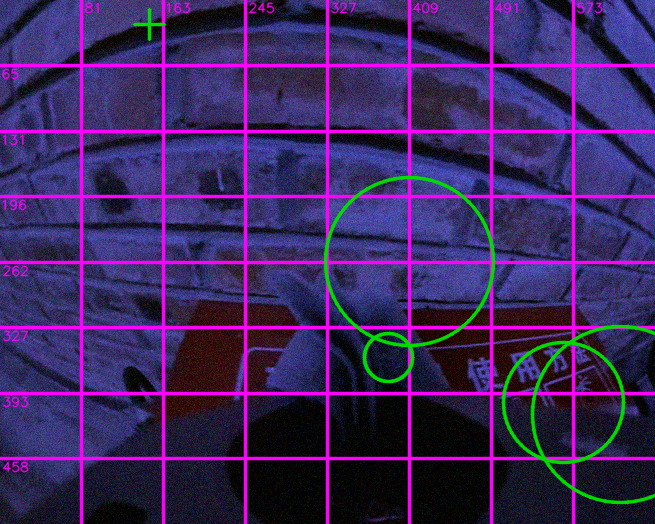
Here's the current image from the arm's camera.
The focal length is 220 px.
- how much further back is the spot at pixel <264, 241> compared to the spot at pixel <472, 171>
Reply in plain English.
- Around 33 millimetres deeper.
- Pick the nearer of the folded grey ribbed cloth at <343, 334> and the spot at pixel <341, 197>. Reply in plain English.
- The folded grey ribbed cloth at <343, 334>, I think.
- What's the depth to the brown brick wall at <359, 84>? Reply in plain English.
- Close to 92 millimetres.
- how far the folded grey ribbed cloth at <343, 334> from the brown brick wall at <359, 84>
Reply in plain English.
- Close to 115 millimetres.
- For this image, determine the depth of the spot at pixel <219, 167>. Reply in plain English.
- I'd say 118 millimetres.
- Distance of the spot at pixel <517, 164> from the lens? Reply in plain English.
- Roughly 107 millimetres.
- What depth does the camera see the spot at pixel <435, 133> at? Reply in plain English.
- 103 millimetres from the camera.
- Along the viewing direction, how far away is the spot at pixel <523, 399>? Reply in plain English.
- Around 95 millimetres.
